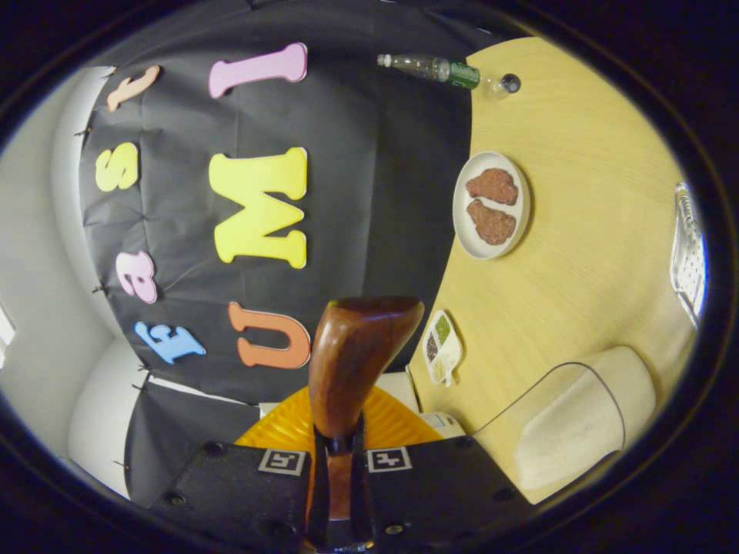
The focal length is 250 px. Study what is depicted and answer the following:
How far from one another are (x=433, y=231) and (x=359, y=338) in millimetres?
632

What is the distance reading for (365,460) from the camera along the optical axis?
0.209ft

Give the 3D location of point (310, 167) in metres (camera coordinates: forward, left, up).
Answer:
(0.567, 0.142, 0.320)

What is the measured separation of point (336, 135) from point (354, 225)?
27.6 cm

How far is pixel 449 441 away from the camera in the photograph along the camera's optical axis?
70mm

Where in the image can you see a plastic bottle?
[436,69]

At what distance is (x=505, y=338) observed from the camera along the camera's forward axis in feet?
1.180

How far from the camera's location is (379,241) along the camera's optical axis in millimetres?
664

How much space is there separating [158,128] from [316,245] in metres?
0.735

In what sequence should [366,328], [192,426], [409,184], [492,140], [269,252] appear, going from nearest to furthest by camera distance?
[366,328] → [492,140] → [409,184] → [269,252] → [192,426]

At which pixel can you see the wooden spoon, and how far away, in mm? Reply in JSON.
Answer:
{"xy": [352, 362], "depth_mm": 74}

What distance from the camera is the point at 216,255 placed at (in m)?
0.688

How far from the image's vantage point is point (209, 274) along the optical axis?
70.8 cm

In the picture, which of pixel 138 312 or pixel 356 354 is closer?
pixel 356 354

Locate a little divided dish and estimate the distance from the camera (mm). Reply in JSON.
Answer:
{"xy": [439, 348], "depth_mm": 581}

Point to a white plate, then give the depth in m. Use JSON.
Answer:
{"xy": [491, 205], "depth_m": 0.401}

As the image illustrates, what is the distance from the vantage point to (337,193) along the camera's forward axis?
60.5cm

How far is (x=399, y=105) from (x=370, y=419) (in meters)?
0.680

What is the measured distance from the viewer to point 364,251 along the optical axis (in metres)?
0.677

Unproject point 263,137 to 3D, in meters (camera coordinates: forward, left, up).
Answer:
(0.513, 0.262, 0.422)
